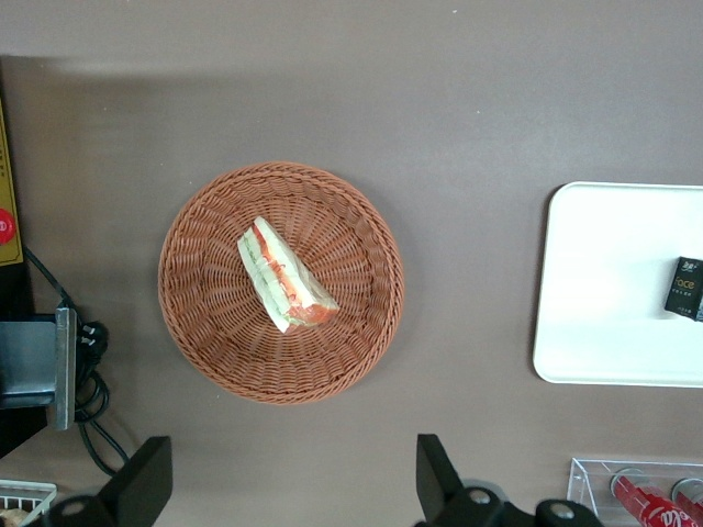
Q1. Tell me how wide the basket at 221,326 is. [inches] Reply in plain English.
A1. Measured across, the basket at 221,326 comes to 11.4 inches.

